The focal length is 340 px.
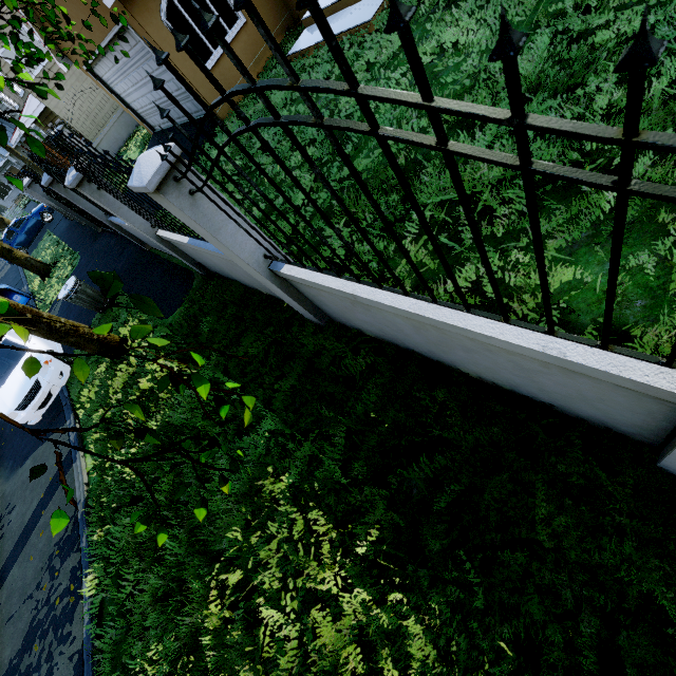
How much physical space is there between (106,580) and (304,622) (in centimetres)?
368

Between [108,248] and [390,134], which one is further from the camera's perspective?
[108,248]

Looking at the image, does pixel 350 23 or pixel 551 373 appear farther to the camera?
pixel 350 23

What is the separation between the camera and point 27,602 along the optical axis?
550 cm

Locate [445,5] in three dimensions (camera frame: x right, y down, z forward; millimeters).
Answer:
(1904, -5901, 6004)

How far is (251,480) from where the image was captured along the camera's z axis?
3.96 m

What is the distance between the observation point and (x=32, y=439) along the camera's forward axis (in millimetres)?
8312

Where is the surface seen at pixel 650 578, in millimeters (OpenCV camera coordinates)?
(1858, 1430, 2012)

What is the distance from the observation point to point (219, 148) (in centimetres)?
183

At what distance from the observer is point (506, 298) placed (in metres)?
3.35

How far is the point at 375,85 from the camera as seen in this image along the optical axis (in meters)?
5.94

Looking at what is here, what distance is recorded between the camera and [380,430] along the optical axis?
3.34 meters

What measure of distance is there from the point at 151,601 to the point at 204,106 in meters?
5.18

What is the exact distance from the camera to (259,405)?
4.33 meters

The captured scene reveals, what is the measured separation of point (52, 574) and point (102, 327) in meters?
6.68

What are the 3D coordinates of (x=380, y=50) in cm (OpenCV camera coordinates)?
(81, -542, 636)

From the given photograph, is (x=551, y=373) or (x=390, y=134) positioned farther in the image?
(x=551, y=373)

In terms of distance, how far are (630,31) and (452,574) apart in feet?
18.5

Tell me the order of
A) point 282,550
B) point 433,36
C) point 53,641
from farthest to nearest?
point 433,36 > point 53,641 > point 282,550

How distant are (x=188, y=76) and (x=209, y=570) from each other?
11036 millimetres

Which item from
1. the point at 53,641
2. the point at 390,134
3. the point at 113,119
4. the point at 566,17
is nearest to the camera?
the point at 390,134

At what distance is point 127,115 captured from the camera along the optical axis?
59.2 feet

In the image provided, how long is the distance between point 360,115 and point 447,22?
186 cm
